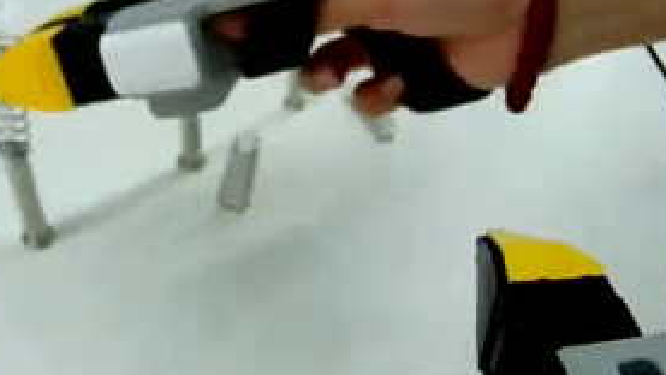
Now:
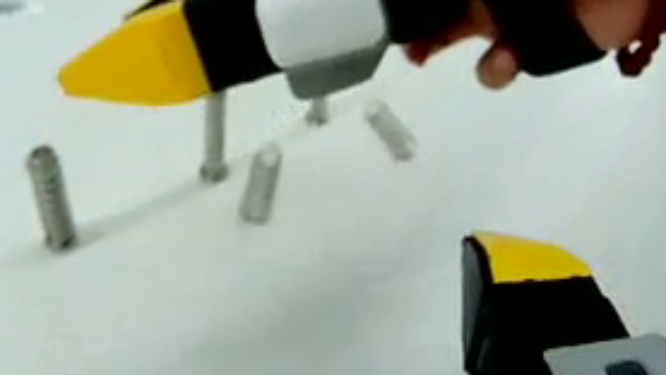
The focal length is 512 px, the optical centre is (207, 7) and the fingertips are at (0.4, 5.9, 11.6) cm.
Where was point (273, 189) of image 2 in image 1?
[253, 176]
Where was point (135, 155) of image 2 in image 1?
[110, 147]
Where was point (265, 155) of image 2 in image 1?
[242, 142]
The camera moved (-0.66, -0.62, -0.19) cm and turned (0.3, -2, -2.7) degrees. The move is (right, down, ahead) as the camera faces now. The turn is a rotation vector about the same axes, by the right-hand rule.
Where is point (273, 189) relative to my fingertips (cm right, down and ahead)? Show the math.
In image 1: (253, 176)
Lens distortion: too large to triangulate
Depth ≈ 26.9 cm
Right of the camera ≈ 3.7 cm
Down from the camera ≈ 10.1 cm
Offset = (right, down, depth) - fingertips = (3.7, 10.1, 26.9) - (0.4, 5.9, 11.6) = (3.3, 4.2, 15.3) cm
If I closed now, would that point be between the fingertips? no
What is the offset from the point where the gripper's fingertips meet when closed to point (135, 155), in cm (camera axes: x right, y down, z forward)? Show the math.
In image 1: (110, 147)
Lens distortion: too large to triangulate
Depth ≈ 29.8 cm
Right of the camera ≈ -4.3 cm
Down from the camera ≈ 8.9 cm
Offset = (right, down, depth) - fingertips = (-4.3, 8.9, 29.8) - (0.4, 5.9, 11.6) = (-4.7, 3.0, 18.2) cm
If I closed now, would that point be between the fingertips? no
